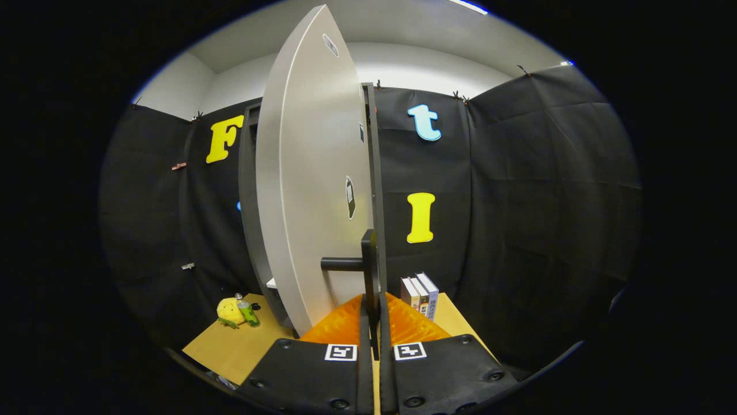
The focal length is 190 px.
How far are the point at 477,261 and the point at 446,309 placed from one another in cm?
45.8

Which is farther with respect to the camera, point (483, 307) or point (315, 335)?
point (483, 307)

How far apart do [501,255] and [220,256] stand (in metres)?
1.57

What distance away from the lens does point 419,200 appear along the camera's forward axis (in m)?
0.97

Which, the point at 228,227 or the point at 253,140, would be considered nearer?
the point at 253,140

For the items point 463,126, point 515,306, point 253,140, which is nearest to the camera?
point 253,140

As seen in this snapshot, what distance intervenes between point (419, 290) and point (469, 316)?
2.730ft

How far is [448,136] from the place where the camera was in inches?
37.17

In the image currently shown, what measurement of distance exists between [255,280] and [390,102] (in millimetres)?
1371

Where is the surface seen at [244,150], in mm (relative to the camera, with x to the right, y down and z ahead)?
(-341, -196, 391)

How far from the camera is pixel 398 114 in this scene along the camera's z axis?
0.90m

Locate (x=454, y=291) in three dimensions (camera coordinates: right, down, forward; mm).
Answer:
(541, 585, 1074)

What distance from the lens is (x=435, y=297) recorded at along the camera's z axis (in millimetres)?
536

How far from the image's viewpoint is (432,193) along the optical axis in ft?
3.20

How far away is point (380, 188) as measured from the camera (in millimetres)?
402

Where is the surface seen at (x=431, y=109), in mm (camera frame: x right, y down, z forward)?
(351, -720, 916)

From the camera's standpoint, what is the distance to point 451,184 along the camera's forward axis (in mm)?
979

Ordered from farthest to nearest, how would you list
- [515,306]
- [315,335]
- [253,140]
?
[515,306]
[253,140]
[315,335]

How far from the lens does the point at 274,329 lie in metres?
0.60

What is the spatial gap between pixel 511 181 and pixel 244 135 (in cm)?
110.8

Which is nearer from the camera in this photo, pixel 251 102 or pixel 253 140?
pixel 253 140

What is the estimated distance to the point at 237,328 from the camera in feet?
1.73

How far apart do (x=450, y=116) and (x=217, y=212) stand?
59.19 inches
